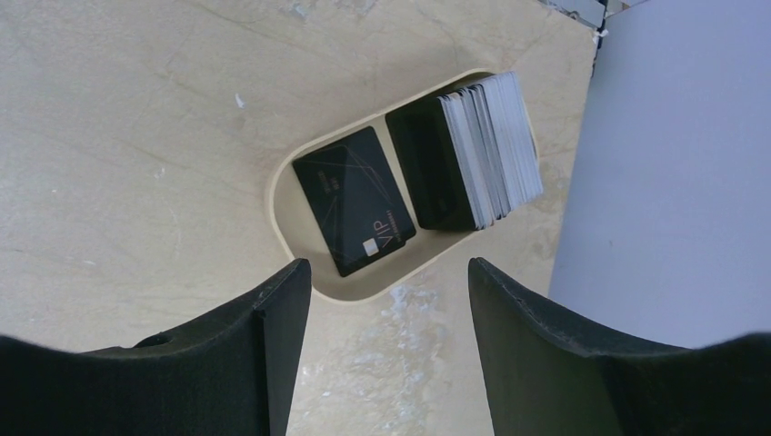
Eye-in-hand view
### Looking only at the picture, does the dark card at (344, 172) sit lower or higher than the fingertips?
higher

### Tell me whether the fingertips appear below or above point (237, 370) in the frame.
above

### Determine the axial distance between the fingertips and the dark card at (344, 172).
11.3 centimetres

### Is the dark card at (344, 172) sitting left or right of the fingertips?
left

